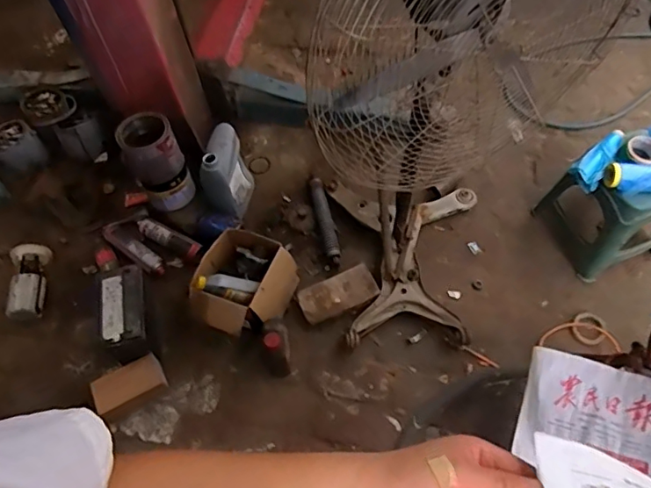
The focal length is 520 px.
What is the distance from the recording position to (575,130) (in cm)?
191.6

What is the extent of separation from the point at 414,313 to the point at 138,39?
3.685ft

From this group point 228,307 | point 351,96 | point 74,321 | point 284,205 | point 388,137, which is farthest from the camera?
point 284,205

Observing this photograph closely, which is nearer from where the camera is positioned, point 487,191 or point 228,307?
point 228,307

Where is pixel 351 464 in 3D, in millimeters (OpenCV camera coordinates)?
(20, 166, 400)

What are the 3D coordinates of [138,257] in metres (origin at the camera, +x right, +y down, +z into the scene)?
(-0.602, 0.043, 1.680)

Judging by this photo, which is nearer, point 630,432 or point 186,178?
point 630,432

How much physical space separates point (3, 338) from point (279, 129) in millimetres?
1170

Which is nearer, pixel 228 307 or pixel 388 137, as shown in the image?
pixel 388 137

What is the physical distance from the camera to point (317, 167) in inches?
76.85

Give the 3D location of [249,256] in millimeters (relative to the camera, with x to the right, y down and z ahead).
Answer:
(-231, 38, 1580)

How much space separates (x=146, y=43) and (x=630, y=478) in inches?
59.35

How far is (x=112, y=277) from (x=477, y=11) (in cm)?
115.8

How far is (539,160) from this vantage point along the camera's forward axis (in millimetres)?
1867

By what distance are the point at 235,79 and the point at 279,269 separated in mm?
805

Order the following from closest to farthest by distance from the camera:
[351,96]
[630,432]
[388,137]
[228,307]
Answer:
[630,432] < [351,96] < [388,137] < [228,307]

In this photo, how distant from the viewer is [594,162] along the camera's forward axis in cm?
141.1

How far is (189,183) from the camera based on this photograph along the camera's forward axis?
1668 mm

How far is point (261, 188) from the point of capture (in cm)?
191.5

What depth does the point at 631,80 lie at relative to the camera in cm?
198.0

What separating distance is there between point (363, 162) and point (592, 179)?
69.1cm

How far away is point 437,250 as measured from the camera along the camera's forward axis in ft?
5.587

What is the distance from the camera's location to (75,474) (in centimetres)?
33.3
